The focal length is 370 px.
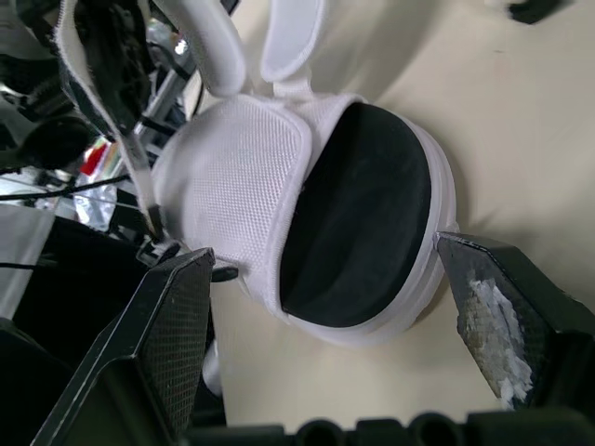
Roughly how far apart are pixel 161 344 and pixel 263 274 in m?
0.062

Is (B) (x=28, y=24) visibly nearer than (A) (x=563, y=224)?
No

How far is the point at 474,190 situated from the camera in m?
0.115

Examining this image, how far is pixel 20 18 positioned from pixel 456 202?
223mm

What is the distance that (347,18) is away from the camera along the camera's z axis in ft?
0.727

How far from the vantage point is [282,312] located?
131 mm

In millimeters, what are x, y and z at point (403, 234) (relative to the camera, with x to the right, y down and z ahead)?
(31, 3, 110)

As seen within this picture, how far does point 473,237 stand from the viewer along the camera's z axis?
0.088 metres

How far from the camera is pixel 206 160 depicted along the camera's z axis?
168 mm

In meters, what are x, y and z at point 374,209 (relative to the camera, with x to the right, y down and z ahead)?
(0.024, -0.005, 0.118)

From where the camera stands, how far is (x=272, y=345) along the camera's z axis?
15.6 centimetres

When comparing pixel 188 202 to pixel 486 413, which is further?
pixel 188 202

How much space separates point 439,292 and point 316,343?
2.04 inches

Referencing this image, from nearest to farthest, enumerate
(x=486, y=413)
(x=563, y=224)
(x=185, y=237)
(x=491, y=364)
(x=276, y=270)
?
(x=486, y=413) < (x=491, y=364) < (x=563, y=224) < (x=276, y=270) < (x=185, y=237)

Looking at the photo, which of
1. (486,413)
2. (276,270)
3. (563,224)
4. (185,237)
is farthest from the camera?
(185,237)

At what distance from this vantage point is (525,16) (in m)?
0.127

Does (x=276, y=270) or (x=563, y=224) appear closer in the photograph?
(x=563, y=224)

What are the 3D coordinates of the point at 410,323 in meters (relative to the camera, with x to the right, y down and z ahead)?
(0.034, 0.030, 0.111)

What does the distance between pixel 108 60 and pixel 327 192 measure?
107 mm

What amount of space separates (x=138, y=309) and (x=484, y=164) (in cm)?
10.8

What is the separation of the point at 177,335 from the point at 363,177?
3.16 inches

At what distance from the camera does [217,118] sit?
17.5cm

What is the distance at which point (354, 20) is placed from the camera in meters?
0.213
